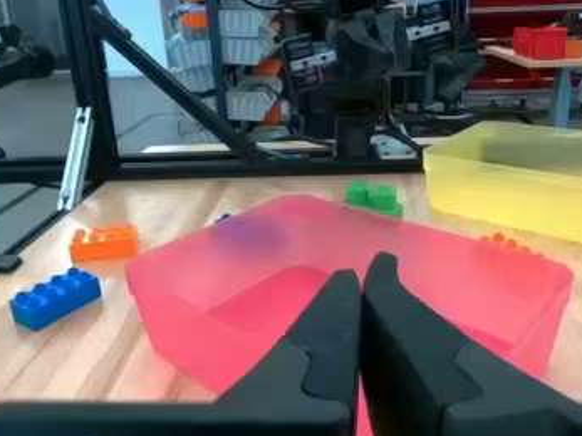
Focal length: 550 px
Operator: How far off is the point at 227,188 from whoever took this picture in millimeters?
Robot: 726
Operator: Is the camera more than 4200 mm away from the point at 245,29? Yes or no?
Robot: no
Operator: What's the spatial distance between the point at 245,29 and the point at 312,155 in millimeters?
Robot: 2403
